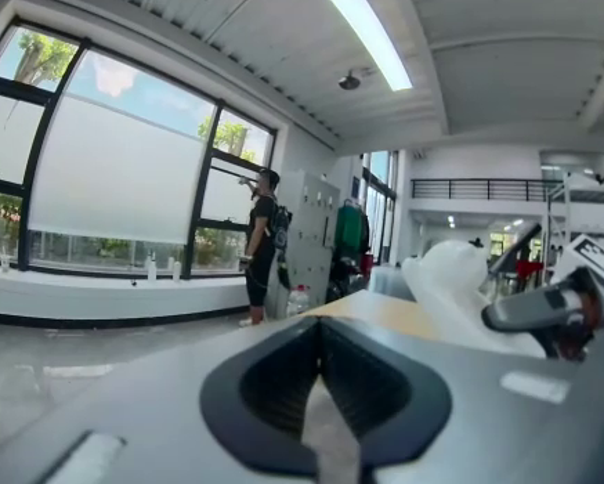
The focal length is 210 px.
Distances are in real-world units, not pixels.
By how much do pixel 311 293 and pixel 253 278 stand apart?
110.3 centimetres

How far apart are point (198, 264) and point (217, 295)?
0.44 metres

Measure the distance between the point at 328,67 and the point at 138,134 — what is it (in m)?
2.02

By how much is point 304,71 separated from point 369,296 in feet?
7.42

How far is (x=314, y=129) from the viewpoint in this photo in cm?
284.3

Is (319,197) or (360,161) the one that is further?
(360,161)

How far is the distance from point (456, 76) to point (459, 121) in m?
0.85

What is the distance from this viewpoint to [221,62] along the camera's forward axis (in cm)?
161.4

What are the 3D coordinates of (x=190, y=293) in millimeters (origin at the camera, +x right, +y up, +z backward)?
(-1133, -540, -1974)

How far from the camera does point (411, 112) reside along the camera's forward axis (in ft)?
7.06

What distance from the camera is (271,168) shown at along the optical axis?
8.953 feet

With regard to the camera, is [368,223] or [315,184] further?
[368,223]

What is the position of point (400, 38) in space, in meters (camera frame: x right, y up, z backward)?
(0.793, 1.672, -1.121)

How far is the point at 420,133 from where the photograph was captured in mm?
2372

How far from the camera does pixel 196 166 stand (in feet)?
6.93

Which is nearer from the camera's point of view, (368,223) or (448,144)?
(448,144)

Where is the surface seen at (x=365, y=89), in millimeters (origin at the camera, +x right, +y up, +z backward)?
(706, 1723, -1906)

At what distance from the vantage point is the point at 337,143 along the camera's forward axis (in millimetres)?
3318

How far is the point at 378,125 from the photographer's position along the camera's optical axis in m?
2.65

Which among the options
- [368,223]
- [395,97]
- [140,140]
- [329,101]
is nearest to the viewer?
[140,140]

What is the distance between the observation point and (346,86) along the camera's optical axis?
147.9 centimetres

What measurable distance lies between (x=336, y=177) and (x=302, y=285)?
2.13 meters

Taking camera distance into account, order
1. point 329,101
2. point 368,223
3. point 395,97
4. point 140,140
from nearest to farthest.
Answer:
1. point 140,140
2. point 395,97
3. point 329,101
4. point 368,223
